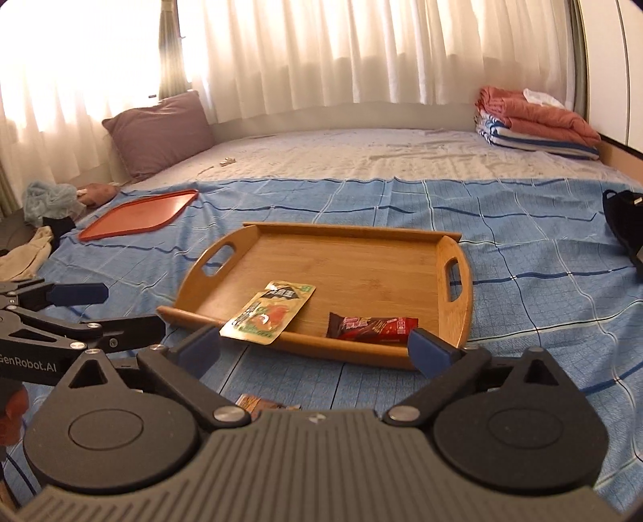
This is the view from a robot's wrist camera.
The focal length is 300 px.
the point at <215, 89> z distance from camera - 60.2 inches.
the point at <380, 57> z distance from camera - 49.0 inches.
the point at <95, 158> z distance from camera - 42.2 inches.
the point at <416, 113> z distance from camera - 53.6 inches.
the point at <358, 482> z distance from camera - 1.5 inches.
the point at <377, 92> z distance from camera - 53.1 inches.
